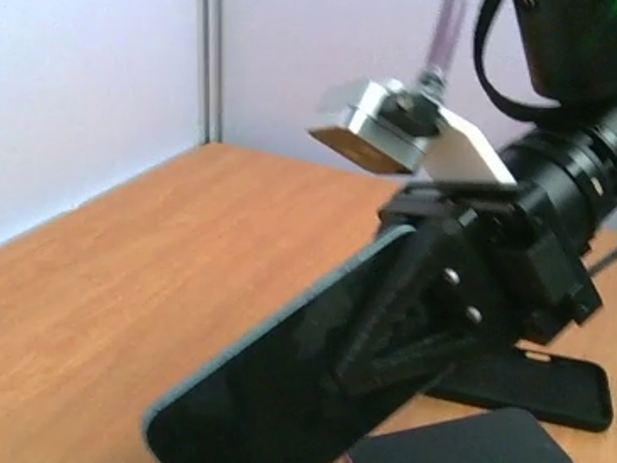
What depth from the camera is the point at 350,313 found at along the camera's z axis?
281mm

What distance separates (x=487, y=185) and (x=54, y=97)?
2.020ft

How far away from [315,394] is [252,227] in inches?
20.09

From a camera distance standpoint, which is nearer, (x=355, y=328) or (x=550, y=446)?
(x=355, y=328)

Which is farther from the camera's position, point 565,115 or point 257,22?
point 257,22

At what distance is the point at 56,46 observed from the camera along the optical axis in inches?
29.21

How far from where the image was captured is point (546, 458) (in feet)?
1.473

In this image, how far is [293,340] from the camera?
0.893 ft

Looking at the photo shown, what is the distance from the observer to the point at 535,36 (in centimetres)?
28.4

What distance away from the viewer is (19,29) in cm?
69.2

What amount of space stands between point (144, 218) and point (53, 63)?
20.1cm

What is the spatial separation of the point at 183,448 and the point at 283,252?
472 mm

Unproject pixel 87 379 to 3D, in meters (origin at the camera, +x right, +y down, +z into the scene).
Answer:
(-0.177, 0.118, 0.520)

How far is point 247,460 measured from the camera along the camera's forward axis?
0.270m

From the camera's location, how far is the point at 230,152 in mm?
1012

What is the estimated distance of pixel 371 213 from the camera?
83.0 cm

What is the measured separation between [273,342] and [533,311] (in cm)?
10.9

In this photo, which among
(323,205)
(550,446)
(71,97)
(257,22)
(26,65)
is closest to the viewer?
(550,446)

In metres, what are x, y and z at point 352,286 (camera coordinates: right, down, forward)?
(0.019, 0.023, 0.280)

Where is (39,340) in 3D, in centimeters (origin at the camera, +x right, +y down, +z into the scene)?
(-23.3, 9.4, 56.4)

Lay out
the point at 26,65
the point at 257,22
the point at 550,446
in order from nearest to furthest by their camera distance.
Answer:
1. the point at 550,446
2. the point at 26,65
3. the point at 257,22

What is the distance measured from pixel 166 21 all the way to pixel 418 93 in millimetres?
726

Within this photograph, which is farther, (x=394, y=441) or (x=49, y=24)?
(x=49, y=24)
